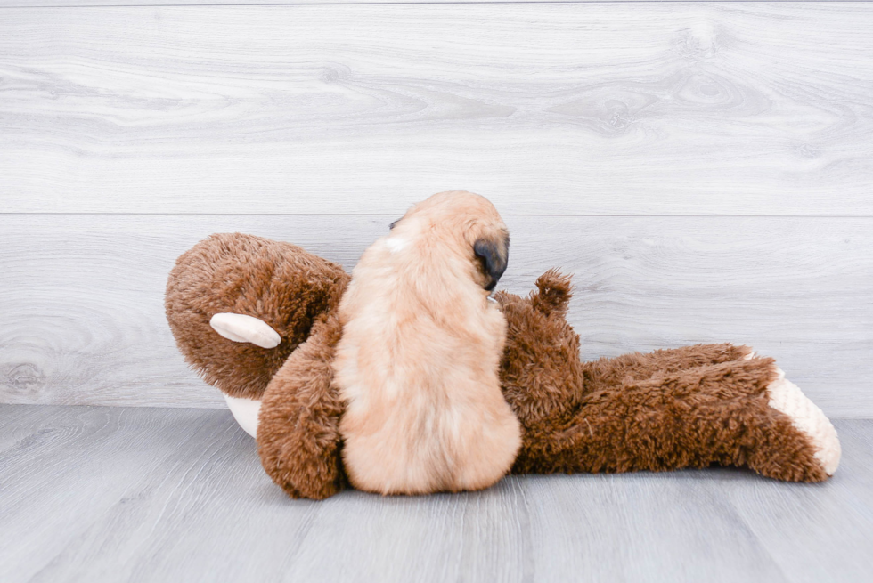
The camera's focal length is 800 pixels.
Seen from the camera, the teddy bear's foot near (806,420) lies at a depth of 57.2 centimetres.
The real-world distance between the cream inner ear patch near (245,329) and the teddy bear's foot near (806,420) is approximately 41.0 centimetres.
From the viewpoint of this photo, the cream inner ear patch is 57.5 centimetres away.
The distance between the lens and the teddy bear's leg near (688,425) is 57.9 centimetres.
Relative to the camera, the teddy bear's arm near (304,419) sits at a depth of 54.3 centimetres.
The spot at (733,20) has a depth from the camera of 67.1 centimetres.
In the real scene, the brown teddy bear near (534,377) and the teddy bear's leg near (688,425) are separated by 11.6 centimetres, point to point.
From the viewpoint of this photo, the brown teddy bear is 59.3 centimetres away.
